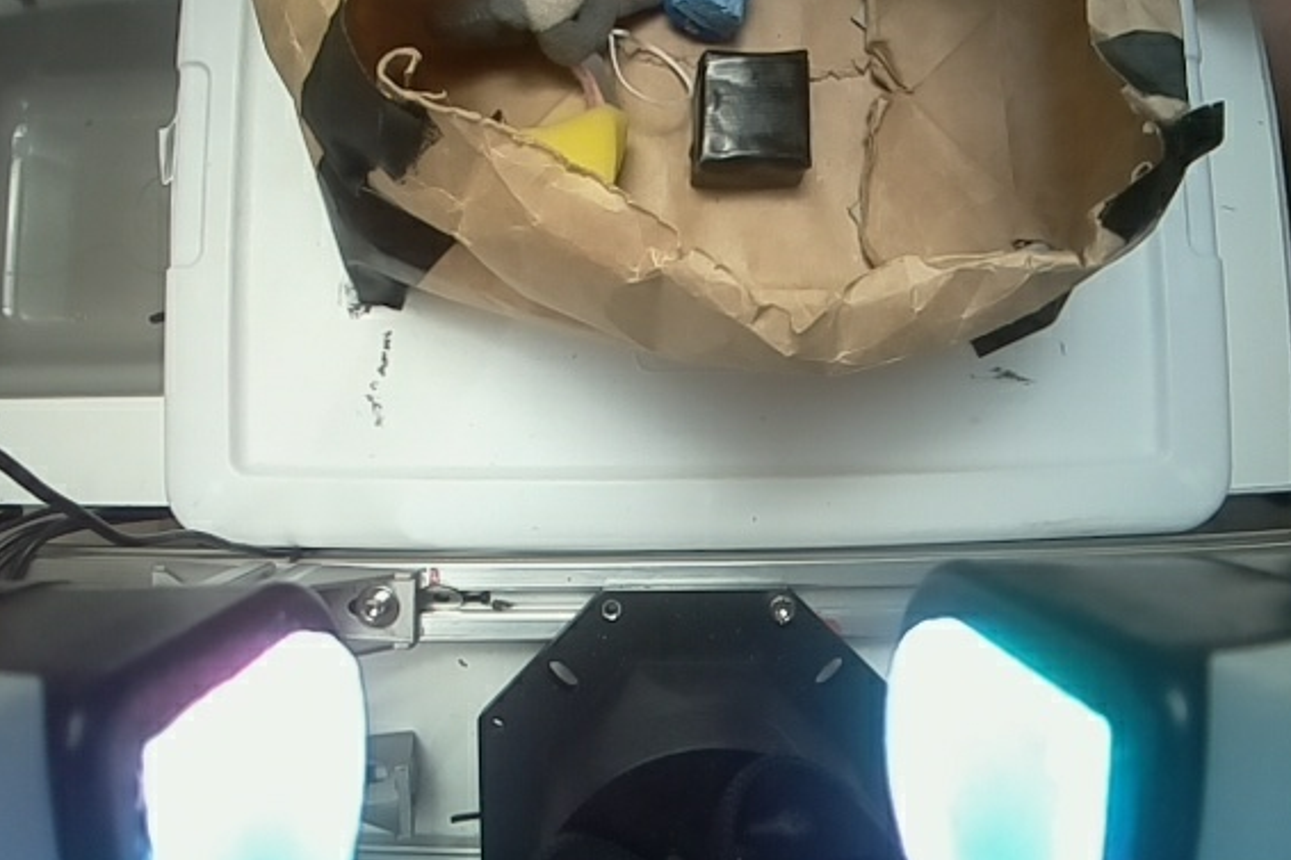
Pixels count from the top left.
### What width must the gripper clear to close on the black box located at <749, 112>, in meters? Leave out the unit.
0.041

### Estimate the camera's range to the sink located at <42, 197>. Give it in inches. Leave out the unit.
14.5

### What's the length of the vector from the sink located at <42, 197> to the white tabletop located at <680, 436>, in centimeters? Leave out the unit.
34.6

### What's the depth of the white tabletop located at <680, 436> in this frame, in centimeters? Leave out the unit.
28.5

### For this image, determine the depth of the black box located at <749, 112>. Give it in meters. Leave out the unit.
0.271

